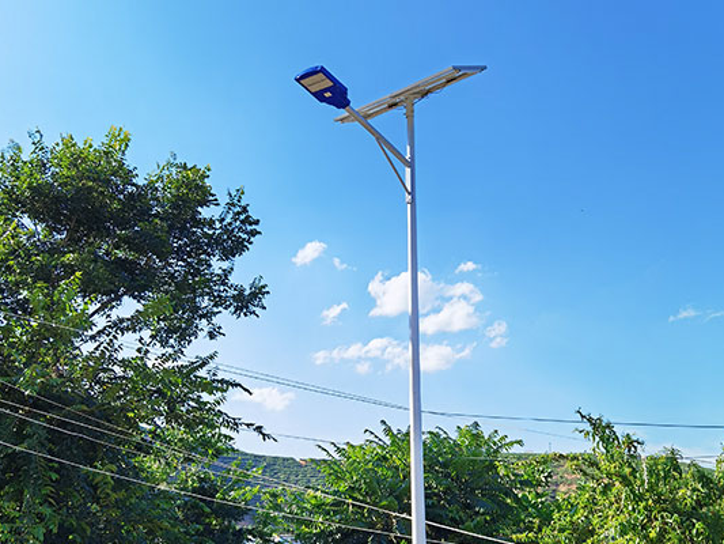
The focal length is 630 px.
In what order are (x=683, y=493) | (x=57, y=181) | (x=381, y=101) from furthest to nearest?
(x=57, y=181), (x=683, y=493), (x=381, y=101)

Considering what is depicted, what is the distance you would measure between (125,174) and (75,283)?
197 inches

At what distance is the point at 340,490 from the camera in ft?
37.3

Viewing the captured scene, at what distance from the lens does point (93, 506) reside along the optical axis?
36.2 feet

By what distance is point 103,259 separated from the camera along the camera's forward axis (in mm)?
15199

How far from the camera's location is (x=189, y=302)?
16.4 meters

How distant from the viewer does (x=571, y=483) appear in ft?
49.8

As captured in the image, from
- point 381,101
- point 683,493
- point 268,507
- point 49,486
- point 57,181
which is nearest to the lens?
point 381,101

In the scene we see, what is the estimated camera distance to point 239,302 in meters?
17.1

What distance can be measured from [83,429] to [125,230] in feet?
20.2

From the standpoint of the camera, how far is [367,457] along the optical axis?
40.0 feet

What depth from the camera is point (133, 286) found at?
15285mm

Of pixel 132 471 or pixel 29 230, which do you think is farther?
pixel 29 230

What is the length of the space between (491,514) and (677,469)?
421cm

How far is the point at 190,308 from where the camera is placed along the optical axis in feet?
54.2

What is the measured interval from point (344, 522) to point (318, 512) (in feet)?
1.89

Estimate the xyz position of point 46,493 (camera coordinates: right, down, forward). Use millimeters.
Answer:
(-4956, 3472, 10044)

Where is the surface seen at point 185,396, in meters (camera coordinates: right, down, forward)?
(-3.85, 2.71, 13.91)

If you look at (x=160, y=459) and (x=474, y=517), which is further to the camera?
(x=160, y=459)

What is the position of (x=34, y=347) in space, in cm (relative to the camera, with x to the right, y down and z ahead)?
(-565, 130, 1103)

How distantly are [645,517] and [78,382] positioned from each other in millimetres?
9293

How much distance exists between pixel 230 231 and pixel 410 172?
40.8 ft

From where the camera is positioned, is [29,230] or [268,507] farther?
[29,230]
